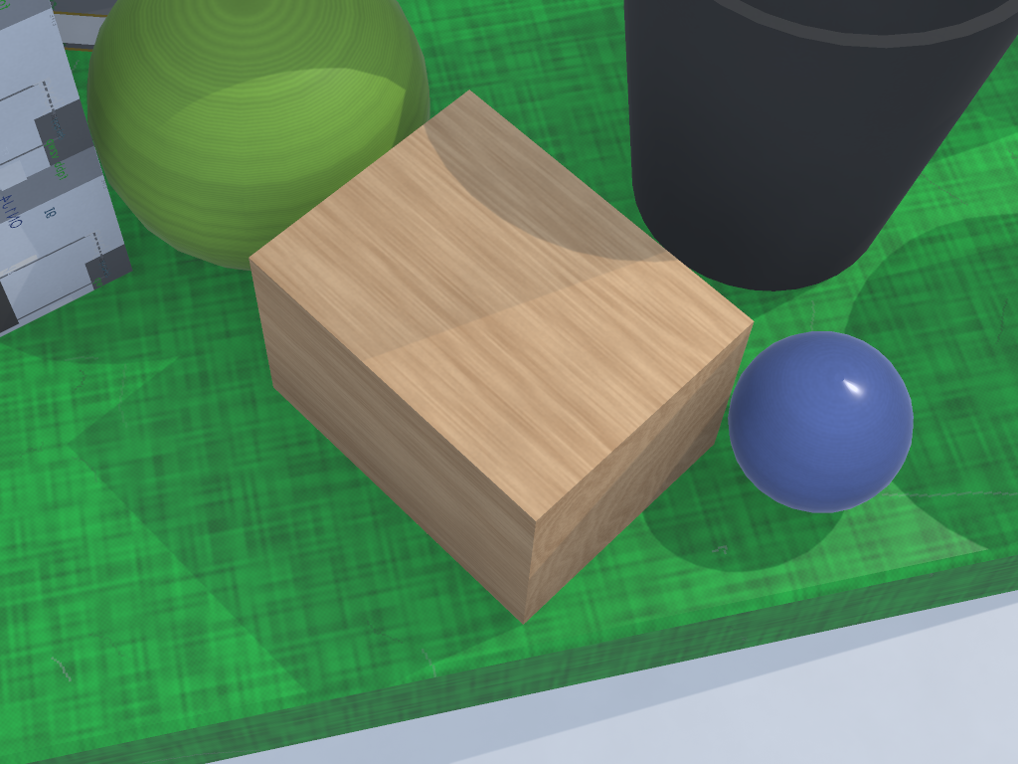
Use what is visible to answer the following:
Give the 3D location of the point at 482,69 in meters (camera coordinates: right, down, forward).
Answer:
(-0.007, -0.082, 0.423)

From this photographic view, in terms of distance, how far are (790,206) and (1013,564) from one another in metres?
0.098

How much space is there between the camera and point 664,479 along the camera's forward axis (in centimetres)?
35.9

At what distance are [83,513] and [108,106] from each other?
9.0 cm

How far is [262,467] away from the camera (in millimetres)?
365

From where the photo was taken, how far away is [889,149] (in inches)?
13.12

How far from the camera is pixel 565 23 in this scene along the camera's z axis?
43.2 centimetres

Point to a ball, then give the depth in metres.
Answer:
(820, 422), 0.334 metres

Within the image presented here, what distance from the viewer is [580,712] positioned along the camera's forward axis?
123.1 centimetres

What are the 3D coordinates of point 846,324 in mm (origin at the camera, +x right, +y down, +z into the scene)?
(81, -14, 389)

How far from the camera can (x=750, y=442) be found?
1.127 ft

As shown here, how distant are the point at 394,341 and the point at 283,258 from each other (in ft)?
0.098

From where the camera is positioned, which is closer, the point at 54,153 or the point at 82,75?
the point at 54,153

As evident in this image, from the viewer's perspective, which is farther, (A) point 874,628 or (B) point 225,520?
(A) point 874,628

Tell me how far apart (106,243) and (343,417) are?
7.4 cm

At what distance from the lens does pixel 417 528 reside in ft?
1.179

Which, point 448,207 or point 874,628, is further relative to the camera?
point 874,628

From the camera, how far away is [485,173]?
34.0 cm
